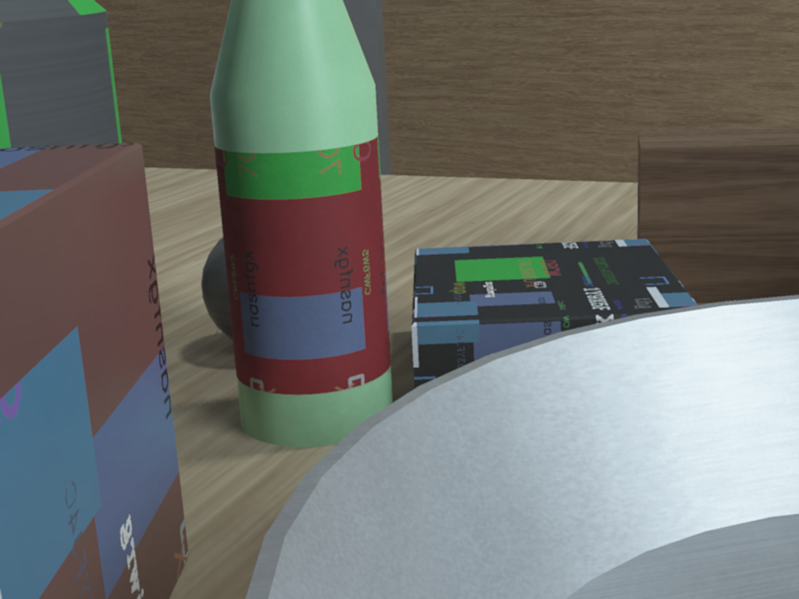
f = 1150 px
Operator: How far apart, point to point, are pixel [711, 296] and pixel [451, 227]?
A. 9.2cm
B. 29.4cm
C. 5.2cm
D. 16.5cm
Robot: D
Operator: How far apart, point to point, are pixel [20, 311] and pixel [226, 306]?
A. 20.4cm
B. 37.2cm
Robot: A
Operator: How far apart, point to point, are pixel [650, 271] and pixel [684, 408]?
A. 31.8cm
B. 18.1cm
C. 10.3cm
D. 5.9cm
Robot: C
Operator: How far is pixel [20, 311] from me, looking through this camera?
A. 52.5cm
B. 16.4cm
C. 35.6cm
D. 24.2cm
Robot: B
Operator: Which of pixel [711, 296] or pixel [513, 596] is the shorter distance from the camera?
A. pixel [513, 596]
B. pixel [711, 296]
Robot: A
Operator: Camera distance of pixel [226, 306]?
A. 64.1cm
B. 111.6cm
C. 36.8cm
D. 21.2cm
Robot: C
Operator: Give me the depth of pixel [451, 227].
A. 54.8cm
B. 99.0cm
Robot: A
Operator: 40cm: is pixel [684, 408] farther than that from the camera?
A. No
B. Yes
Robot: A
